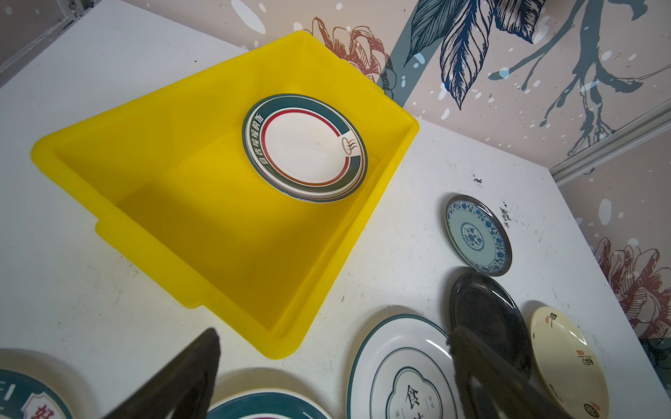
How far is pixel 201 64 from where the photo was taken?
0.403 m

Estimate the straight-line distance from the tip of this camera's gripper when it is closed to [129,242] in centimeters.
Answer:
16.6

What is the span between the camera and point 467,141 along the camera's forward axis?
2.018 feet

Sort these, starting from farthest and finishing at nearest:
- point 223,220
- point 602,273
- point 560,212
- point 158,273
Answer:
point 560,212 → point 602,273 → point 223,220 → point 158,273

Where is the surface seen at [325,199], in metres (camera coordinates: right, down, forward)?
(-0.013, -0.007, 0.330)

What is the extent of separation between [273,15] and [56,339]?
0.508 metres

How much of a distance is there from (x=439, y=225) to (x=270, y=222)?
0.303 metres

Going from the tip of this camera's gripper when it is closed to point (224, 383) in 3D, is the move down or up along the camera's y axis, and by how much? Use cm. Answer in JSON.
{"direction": "down", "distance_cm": 11.0}

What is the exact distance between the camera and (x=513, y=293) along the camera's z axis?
1.381ft

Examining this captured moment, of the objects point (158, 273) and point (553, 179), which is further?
point (553, 179)

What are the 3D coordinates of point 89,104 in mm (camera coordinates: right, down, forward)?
(-312, -120, 300)

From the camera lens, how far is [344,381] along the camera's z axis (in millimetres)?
263

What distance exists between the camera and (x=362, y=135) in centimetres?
44.0

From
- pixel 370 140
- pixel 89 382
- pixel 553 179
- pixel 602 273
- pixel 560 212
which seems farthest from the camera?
pixel 553 179

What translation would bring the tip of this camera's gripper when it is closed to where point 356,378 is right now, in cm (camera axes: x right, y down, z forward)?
(2.4, 12.5, 15.9)

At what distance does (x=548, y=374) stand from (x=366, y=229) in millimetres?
355

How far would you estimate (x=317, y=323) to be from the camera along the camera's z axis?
0.280m

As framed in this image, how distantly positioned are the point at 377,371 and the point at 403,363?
0.127 feet

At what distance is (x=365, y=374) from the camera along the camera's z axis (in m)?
0.265

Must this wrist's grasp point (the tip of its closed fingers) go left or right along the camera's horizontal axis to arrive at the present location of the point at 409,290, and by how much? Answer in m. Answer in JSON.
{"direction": "right", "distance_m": 0.110}

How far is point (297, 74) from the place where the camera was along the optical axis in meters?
0.429

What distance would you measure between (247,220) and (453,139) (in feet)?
1.750

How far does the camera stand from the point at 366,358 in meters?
0.270

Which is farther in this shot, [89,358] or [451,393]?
[451,393]

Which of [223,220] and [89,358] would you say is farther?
[223,220]

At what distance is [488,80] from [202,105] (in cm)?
58.2

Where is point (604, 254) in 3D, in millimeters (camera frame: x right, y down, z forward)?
(705, 122, 614)
